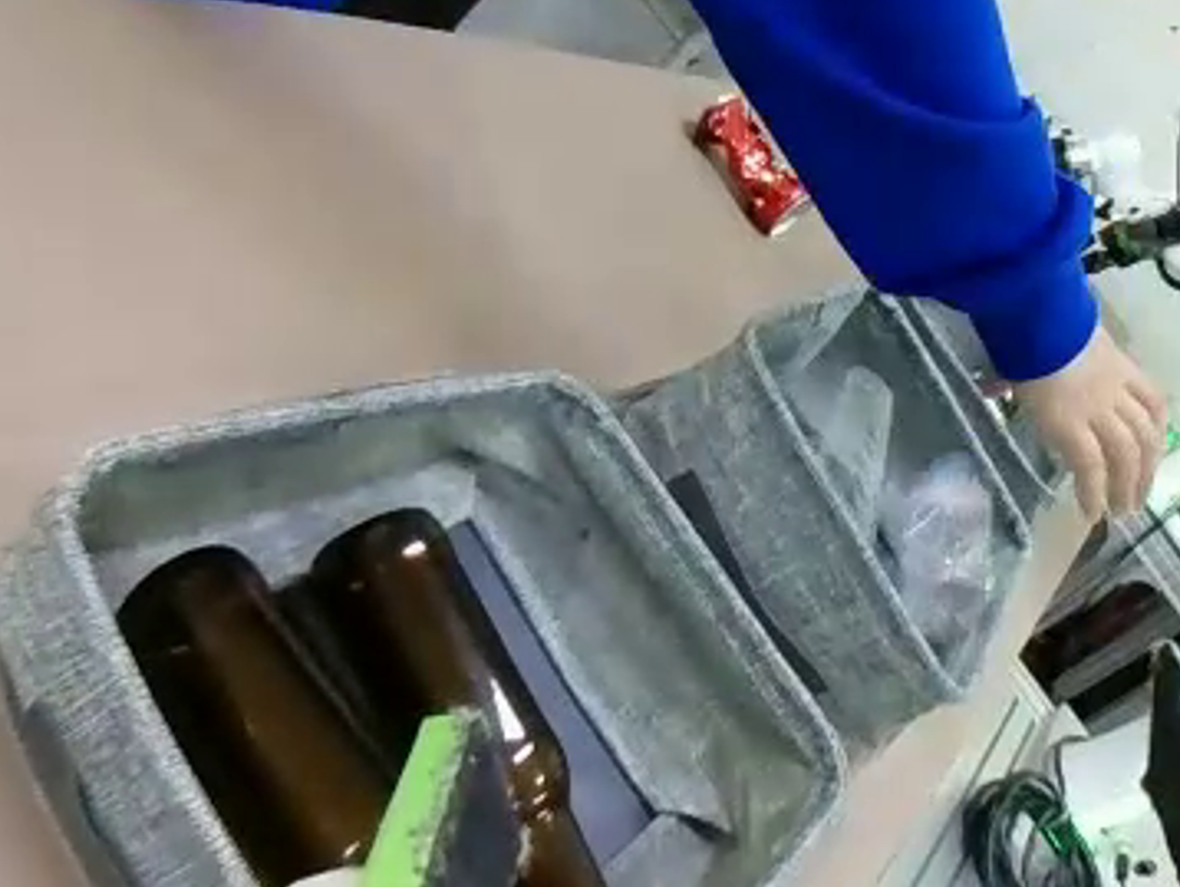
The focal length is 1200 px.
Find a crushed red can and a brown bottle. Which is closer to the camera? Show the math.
Crushed red can: at (759, 196), depth ≈ 100.6 cm
Brown bottle: at (430, 651), depth ≈ 39.8 cm
Depths: 39.8 < 100.6
Closer to the camera: brown bottle
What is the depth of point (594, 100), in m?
0.911
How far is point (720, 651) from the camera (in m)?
0.510
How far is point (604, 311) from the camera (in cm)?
73.0
